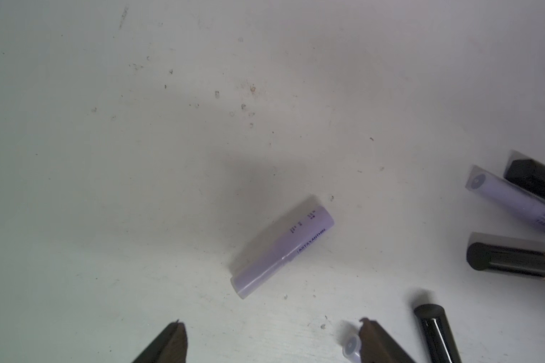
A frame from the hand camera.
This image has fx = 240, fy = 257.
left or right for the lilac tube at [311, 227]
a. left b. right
b
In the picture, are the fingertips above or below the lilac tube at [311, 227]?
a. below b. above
a
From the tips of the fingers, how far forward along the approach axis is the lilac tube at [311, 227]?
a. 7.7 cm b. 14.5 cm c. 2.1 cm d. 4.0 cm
a
